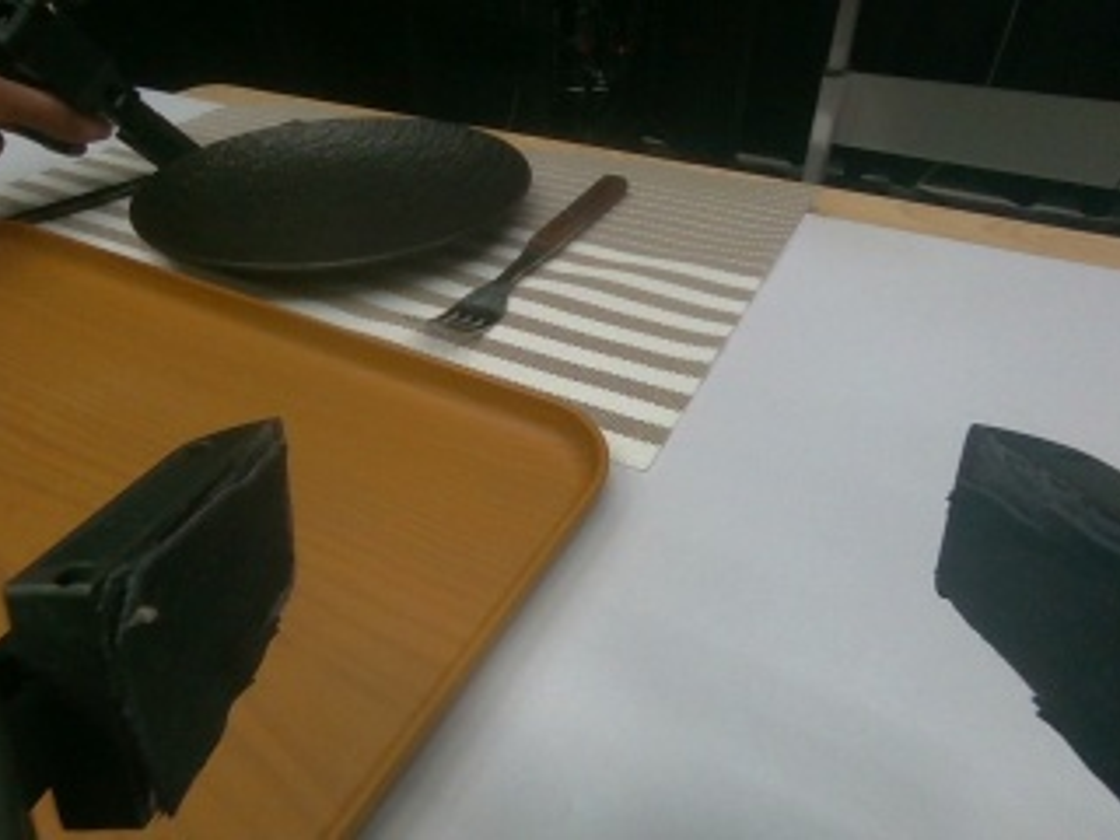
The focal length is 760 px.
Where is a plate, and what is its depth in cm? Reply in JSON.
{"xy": [334, 194], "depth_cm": 43.0}
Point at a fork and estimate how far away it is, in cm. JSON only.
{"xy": [481, 309], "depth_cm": 34.1}
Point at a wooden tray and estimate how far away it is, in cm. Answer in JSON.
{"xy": [15, 358], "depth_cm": 31.1}
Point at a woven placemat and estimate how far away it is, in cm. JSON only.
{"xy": [614, 330], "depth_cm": 32.9}
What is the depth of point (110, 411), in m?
0.283
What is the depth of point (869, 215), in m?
0.431
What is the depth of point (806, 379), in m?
0.299
